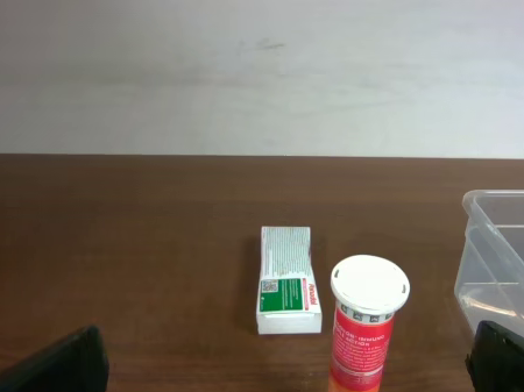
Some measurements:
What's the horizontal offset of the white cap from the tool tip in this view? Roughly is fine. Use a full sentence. The horizontal offset in the image from the tool tip to the white cap is 34 mm to the right.
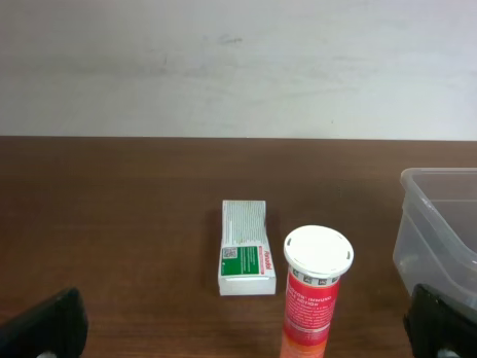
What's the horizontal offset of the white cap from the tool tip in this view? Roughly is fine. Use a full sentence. The horizontal offset in the image from the tool tip to the white cap is 34 mm to the right.
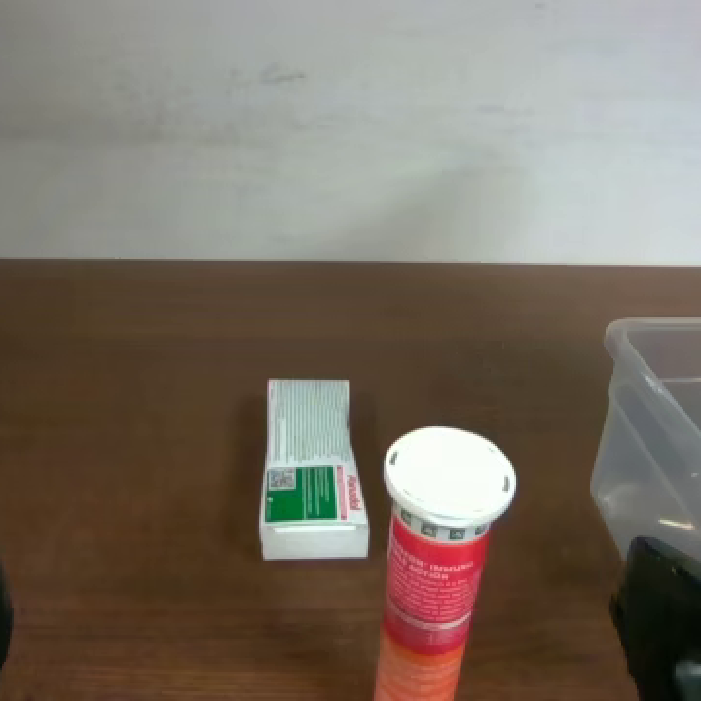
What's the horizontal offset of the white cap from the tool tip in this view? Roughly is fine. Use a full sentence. The horizontal offset in the image from the tool tip to the white cap is 34 mm to the right.
